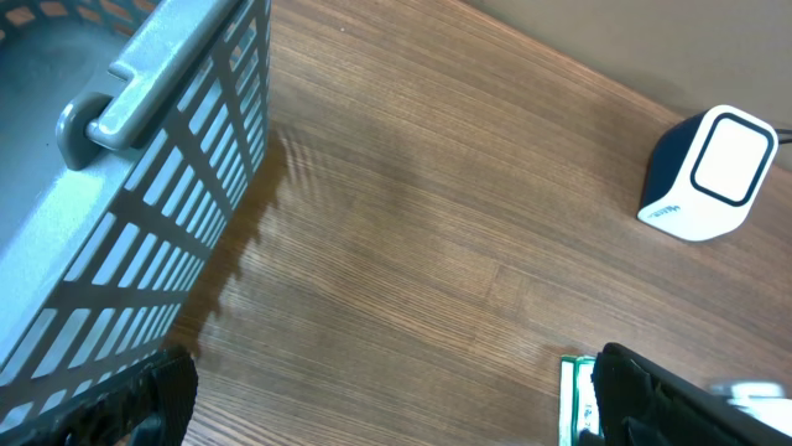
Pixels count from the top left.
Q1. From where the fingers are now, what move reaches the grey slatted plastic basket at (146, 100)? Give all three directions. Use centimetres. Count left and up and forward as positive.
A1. [6.7, 5.5, 4.0]

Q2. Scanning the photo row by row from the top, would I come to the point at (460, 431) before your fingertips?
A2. no

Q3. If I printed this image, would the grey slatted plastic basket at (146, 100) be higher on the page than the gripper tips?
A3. yes

